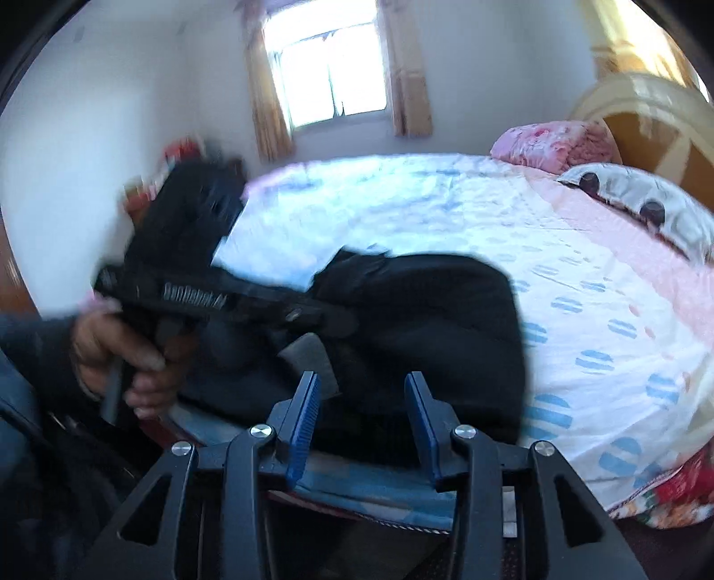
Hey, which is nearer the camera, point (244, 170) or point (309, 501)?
point (309, 501)
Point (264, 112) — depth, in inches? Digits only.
78.3
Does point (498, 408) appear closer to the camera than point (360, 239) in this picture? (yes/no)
Yes.
